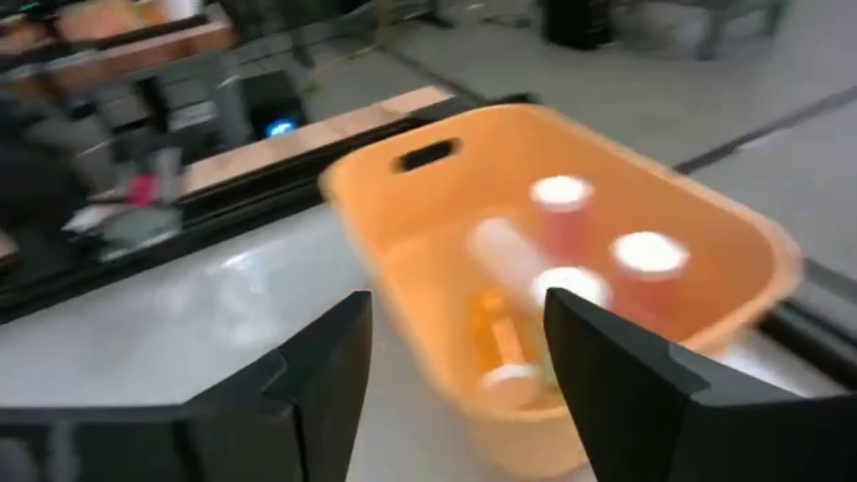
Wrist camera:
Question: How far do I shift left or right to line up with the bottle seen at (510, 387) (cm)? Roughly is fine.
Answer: right 3

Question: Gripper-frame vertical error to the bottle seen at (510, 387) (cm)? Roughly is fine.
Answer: down 8

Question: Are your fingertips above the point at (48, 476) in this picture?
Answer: yes

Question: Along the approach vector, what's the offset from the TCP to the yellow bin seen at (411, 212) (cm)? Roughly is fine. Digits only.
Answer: 20

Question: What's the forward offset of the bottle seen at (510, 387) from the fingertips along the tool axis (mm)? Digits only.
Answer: 72

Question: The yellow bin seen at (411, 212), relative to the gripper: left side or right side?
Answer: left

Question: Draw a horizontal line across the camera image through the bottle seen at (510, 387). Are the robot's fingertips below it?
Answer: no

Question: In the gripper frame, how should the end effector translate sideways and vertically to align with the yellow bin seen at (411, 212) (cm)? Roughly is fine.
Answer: left 2, down 3

